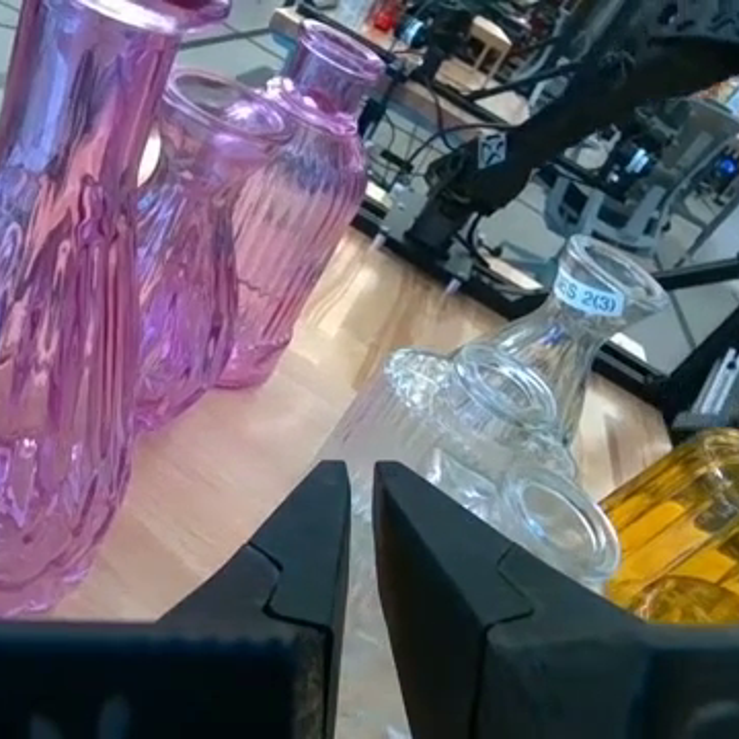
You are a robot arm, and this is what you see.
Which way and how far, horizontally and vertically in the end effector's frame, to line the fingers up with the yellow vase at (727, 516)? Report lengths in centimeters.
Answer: right by 11.4 cm; down by 5.0 cm
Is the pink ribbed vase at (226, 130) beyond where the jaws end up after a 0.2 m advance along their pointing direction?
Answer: no
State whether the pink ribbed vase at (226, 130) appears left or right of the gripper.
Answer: left
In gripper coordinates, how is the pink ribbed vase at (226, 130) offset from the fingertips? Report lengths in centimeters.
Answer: left by 3.1 cm; up by 5.6 cm; forward by 8.8 cm
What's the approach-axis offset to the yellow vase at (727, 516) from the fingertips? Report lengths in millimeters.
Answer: ~73 mm
